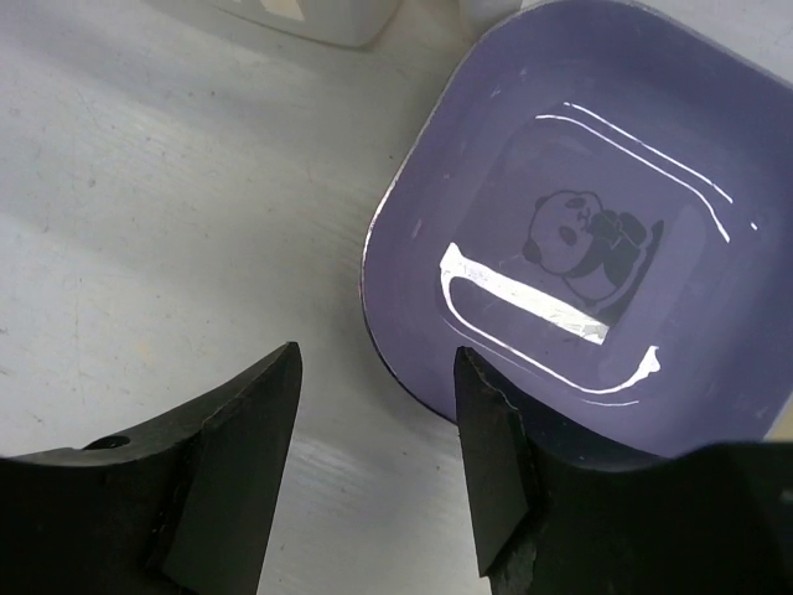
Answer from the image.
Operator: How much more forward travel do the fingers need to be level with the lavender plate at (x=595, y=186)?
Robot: About 0.071 meters
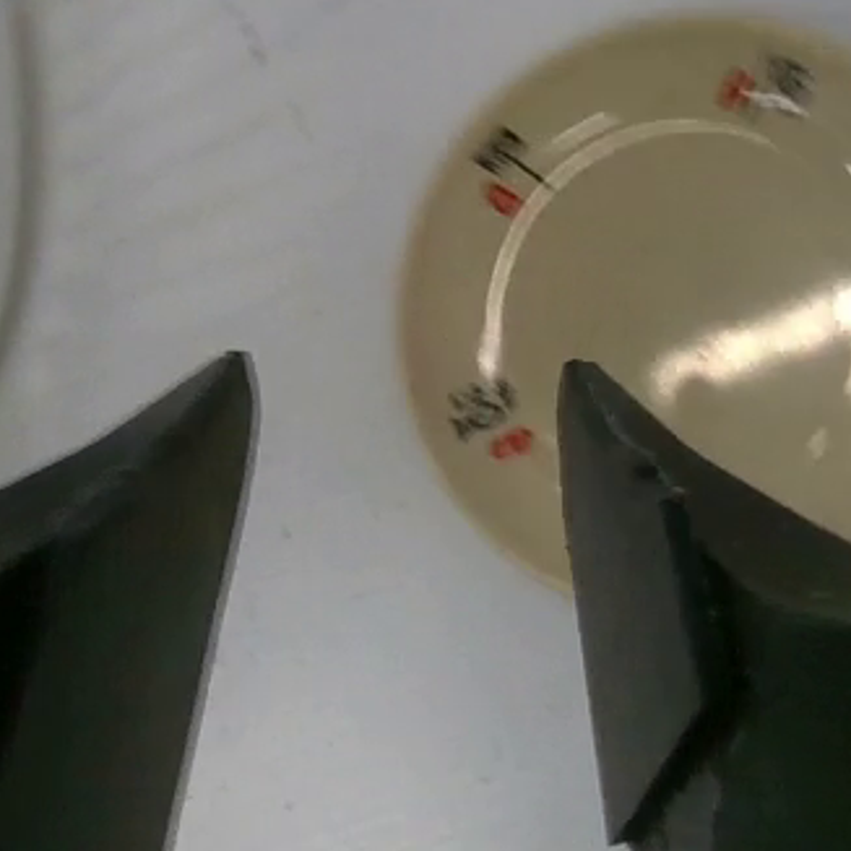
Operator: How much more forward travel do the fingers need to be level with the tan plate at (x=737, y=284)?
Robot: About 0.090 meters
